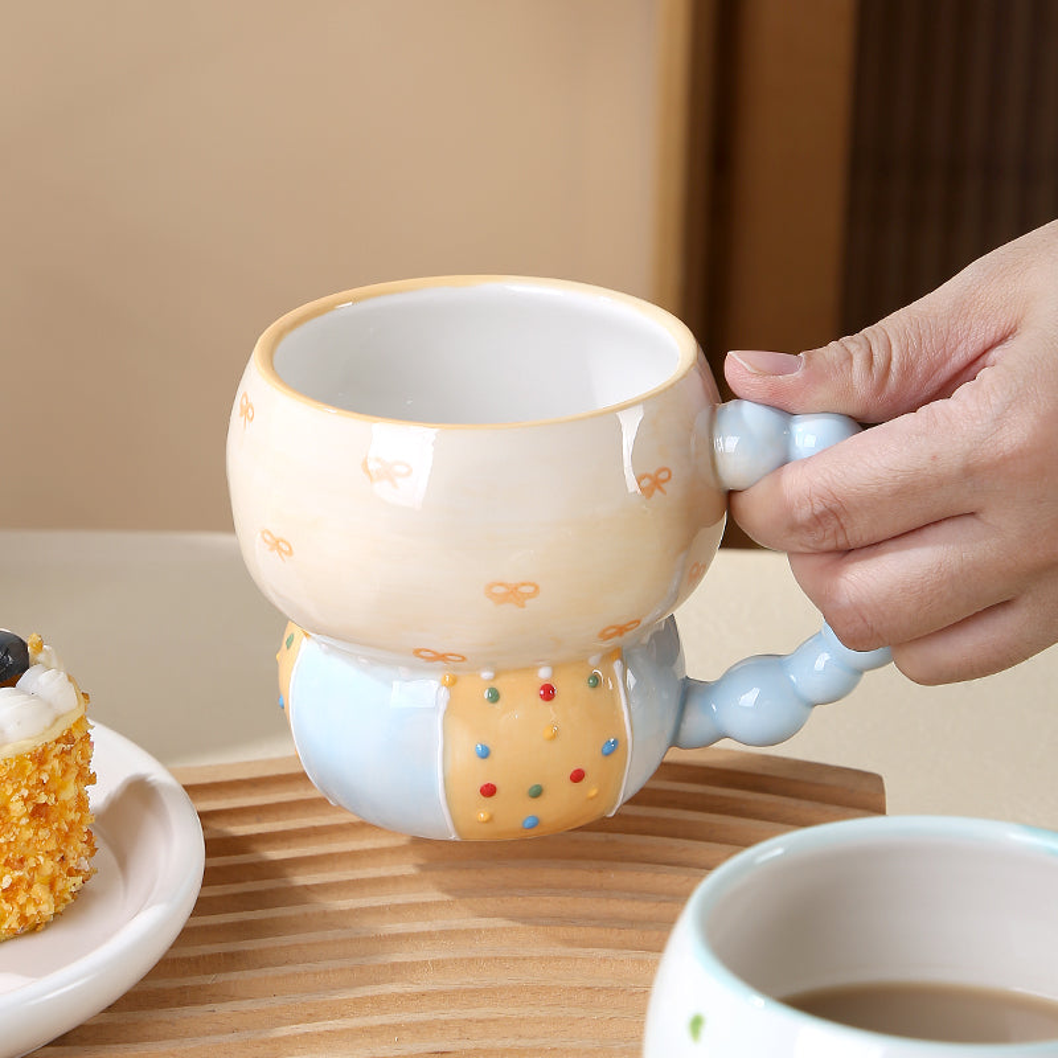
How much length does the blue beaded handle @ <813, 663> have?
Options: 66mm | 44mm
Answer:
66mm
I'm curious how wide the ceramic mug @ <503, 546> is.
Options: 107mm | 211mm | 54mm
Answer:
107mm
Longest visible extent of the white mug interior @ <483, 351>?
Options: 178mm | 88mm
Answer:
88mm
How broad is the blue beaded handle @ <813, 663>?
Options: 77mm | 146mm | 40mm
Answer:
40mm
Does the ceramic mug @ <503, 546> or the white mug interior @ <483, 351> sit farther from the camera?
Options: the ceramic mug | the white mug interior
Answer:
the white mug interior
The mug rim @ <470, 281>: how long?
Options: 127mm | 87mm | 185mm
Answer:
87mm
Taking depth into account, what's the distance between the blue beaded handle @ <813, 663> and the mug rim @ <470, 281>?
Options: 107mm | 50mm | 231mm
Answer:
107mm
